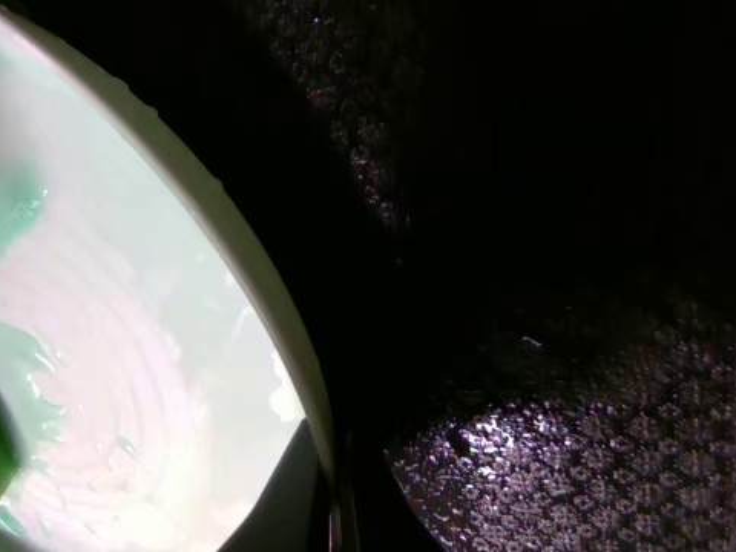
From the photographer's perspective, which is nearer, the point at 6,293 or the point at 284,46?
the point at 284,46

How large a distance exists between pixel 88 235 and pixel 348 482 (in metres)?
0.067

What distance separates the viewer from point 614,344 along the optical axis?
78 mm

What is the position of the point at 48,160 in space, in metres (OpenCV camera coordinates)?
(-0.060, -0.022, 0.087)

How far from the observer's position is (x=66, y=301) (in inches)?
3.95

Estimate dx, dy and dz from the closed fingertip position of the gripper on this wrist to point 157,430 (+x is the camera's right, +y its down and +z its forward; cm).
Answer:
(-3.9, 0.0, 1.3)

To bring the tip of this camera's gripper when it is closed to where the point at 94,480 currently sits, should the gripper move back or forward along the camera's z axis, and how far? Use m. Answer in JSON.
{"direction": "forward", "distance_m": 0.028}

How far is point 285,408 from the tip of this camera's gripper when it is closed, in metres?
0.012

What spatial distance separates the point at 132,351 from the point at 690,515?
0.106 metres

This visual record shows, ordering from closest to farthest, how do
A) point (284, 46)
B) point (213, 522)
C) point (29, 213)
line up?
point (284, 46) → point (29, 213) → point (213, 522)

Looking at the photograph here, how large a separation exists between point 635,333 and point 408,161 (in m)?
0.042

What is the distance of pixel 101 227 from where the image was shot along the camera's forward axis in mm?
90

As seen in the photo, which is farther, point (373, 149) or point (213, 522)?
point (213, 522)

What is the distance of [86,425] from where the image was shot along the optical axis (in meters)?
0.115

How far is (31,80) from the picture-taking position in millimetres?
81

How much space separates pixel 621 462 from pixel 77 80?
0.110 meters

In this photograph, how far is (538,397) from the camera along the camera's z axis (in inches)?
3.35

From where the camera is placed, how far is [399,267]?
83mm

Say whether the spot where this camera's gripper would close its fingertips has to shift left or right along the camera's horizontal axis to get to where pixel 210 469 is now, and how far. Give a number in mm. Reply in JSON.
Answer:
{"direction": "left", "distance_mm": 26}

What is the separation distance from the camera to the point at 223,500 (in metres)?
0.110

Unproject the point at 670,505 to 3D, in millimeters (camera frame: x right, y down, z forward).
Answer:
(49, 38, 86)

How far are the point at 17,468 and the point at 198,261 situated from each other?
9.7 centimetres

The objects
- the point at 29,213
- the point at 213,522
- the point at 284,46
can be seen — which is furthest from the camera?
the point at 213,522

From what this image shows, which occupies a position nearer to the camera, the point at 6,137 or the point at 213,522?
the point at 6,137

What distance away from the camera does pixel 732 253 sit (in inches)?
2.71

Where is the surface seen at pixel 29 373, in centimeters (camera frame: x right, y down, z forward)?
(-8.2, 2.4, 11.4)
